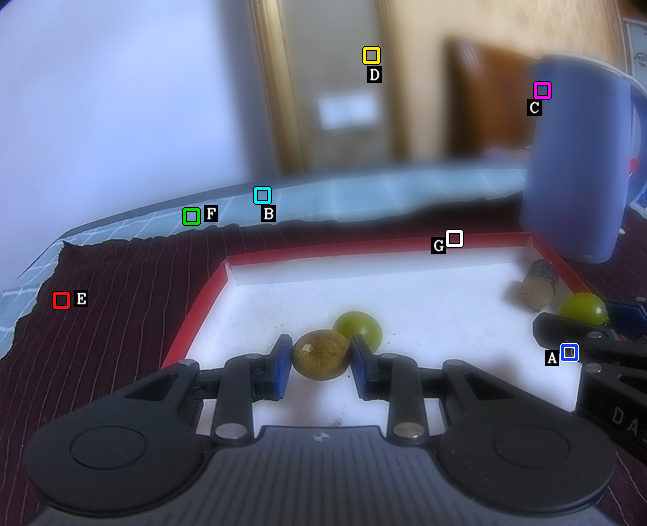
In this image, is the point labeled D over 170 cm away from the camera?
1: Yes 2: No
2

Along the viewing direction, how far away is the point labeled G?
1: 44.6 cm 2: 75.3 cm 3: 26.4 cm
3

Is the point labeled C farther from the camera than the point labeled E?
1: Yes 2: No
2

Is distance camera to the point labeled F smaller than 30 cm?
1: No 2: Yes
1

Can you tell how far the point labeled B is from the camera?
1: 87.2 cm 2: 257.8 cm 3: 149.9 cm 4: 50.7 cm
4

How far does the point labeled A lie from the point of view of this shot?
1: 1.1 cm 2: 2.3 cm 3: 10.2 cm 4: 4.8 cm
3

